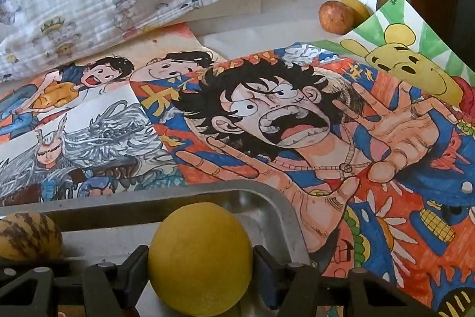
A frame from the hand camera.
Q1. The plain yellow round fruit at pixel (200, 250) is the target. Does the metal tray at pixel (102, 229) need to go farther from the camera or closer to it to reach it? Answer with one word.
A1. closer

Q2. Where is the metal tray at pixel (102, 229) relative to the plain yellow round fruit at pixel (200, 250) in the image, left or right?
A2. left

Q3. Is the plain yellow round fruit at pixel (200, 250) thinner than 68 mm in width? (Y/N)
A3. Y

